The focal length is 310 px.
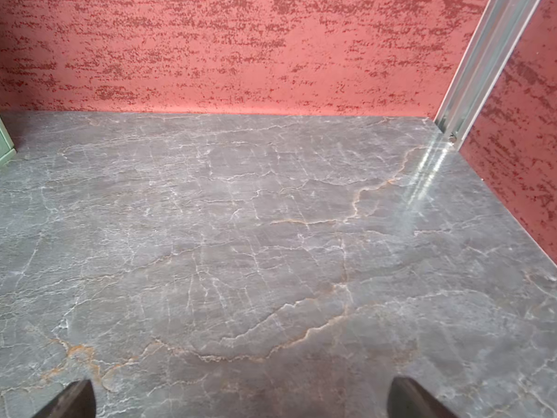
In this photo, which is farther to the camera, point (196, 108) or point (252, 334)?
point (196, 108)

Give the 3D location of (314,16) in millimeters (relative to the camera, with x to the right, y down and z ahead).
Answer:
(39, -209, 381)

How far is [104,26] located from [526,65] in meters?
0.480

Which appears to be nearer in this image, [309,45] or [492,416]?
[492,416]

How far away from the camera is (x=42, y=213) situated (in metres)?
0.250

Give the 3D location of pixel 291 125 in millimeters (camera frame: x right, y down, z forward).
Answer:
(12, -95, 395)

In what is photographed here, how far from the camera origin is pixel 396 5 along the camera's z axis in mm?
390

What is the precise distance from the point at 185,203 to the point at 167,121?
14.6cm

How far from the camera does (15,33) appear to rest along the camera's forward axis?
33.9 cm

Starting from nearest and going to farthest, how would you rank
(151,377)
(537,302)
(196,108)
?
1. (151,377)
2. (537,302)
3. (196,108)

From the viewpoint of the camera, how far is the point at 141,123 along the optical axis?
14.45 inches

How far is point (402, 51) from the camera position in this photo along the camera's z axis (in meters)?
0.423

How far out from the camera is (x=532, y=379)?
210 mm

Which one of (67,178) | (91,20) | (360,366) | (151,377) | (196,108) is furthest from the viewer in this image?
(196,108)

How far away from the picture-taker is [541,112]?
37.4 centimetres

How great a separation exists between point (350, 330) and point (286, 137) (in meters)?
0.226

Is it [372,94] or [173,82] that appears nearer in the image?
[173,82]

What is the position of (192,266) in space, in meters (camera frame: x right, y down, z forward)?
(-0.068, 0.041, 0.233)

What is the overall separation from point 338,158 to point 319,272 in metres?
0.152

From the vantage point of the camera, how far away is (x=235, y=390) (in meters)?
0.177

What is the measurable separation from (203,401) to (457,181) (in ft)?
1.029

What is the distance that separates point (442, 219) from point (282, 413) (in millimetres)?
218

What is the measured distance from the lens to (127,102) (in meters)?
0.410
